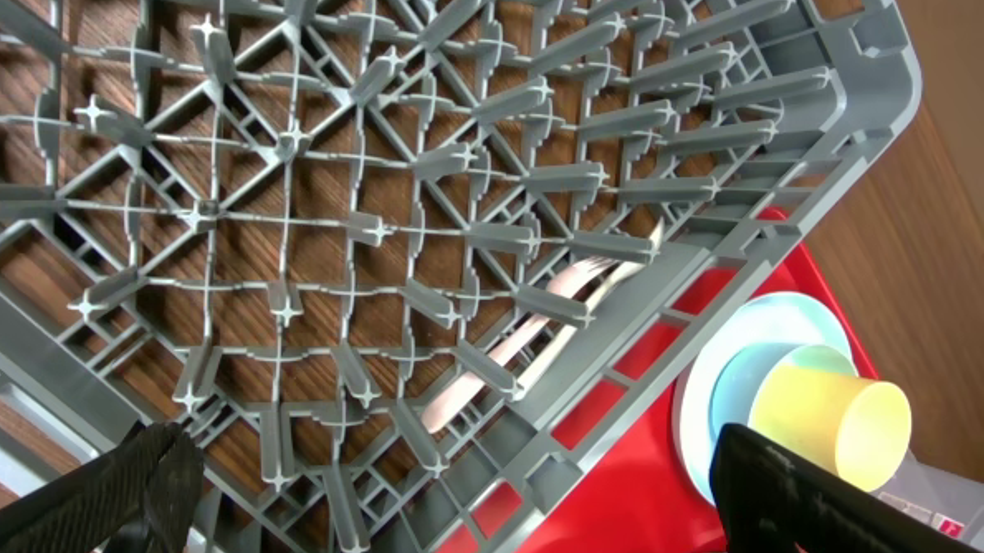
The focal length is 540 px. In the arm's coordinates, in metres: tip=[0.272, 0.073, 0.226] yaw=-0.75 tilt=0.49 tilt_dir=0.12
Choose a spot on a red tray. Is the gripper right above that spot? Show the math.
Red tray: pixel (632, 514)
Spot straight below the gripper: (323, 286)
Error right in the image ≈ 0.233 m
Error up in the image ≈ -0.187 m
Image right, in the arm's axes = (cos(yaw), sin(yaw)) = (cos(-0.75), sin(-0.75)) = (0.732, -0.682)
Image up, in the arm's axes = (-sin(yaw), cos(yaw)) = (0.682, 0.732)
Move = error right × image right + error up × image up = 0.233 × (0.732, -0.682) + (-0.187) × (0.682, 0.732) = (0.043, -0.296) m
Goal = tip + move = (0.272, 0.073) + (0.043, -0.296) = (0.315, -0.223) m
Length of the move = √(0.043² + (-0.296)²) = 0.299 m
Lined up (within 0.02 m)? 0.299 ≥ 0.02, so no
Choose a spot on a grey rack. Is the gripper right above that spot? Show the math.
Grey rack: pixel (802, 78)
Spot straight below the gripper: (323, 286)
Error right in the image ≈ 0.304 m
Error up in the image ≈ 0.136 m
Image right, in the arm's axes = (cos(yaw), sin(yaw)) = (cos(-0.75), sin(-0.75)) = (0.732, -0.682)
Image up, in the arm's axes = (-sin(yaw), cos(yaw)) = (0.682, 0.732)
Move = error right × image right + error up × image up = 0.304 × (0.732, -0.682) + 0.136 × (0.682, 0.732) = (0.315, -0.108) m
Goal = tip + move = (0.272, 0.073) + (0.315, -0.108) = (0.587, -0.035) m
Length of the move = √(0.315² + (-0.108)²) = 0.333 m
Lined up (within 0.02 m)? 0.333 ≥ 0.02, so no
